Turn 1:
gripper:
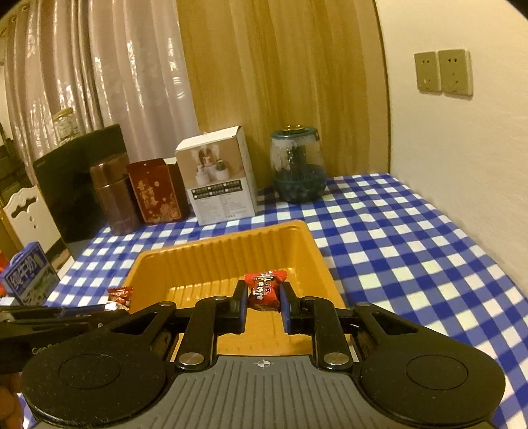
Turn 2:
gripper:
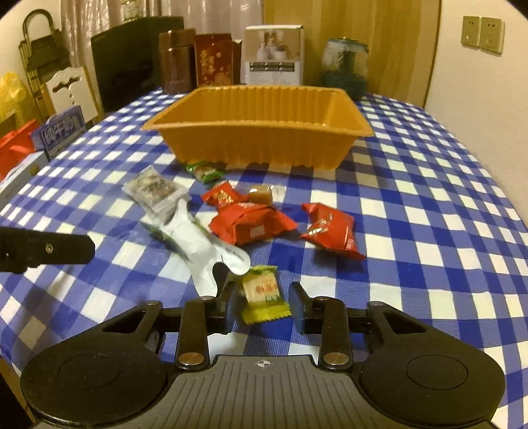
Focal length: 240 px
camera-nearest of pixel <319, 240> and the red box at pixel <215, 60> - Pixel <319, 240>.
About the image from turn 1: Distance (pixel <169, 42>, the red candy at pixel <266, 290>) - 156.0 cm.
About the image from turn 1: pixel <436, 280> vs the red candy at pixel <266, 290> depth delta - 14.9 cm.
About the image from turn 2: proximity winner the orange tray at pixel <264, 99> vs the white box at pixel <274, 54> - The orange tray.
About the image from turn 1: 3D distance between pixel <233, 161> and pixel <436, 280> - 42.1 cm.
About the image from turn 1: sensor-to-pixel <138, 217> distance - 58.5 cm.
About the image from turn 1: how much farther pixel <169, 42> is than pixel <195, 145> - 60.5 cm.
